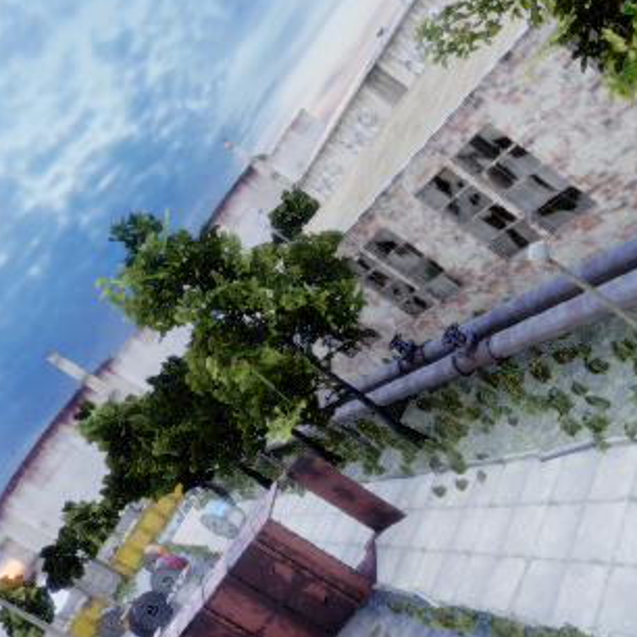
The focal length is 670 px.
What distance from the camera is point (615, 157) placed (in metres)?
12.9

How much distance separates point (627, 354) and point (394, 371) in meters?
9.93

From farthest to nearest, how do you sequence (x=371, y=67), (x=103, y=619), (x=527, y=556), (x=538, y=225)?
1. (x=103, y=619)
2. (x=371, y=67)
3. (x=538, y=225)
4. (x=527, y=556)

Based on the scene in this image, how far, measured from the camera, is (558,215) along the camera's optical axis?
16.9 m

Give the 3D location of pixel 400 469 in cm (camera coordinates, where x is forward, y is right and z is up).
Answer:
(1932, 242, -426)

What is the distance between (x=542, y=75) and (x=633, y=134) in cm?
210

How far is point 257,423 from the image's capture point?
1551cm

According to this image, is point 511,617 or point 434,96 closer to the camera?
point 511,617

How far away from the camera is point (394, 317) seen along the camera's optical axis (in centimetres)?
2349

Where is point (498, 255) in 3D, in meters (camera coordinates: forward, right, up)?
(17.59, 4.89, 1.75)

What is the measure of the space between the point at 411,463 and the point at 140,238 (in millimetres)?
9503

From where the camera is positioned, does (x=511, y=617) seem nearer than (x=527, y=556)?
Yes

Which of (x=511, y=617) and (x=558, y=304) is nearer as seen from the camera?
(x=511, y=617)

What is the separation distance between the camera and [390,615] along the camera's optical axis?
1485 cm

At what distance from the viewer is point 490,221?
25.8m

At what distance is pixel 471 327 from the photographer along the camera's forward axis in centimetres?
1689

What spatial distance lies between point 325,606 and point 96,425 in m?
38.8

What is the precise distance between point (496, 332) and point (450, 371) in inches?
81.5

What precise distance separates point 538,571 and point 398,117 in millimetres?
14927

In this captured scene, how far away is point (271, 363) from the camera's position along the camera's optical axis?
17883 millimetres

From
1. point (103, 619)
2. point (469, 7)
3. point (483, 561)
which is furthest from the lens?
point (103, 619)

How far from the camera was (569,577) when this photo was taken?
33.7 ft

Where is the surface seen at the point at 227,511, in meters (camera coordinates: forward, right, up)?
(33.58, -4.30, -9.27)
